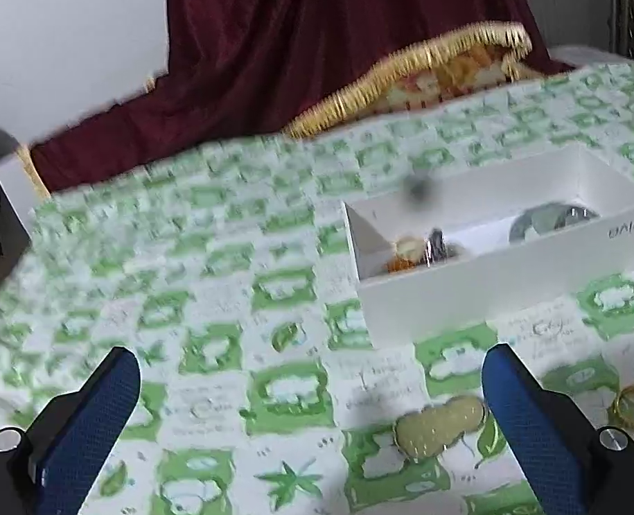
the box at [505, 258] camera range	19.7 centimetres
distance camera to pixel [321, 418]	19.6 centimetres
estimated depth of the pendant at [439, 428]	17.5 centimetres
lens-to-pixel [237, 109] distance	48.6 centimetres
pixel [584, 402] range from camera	15.7 centimetres
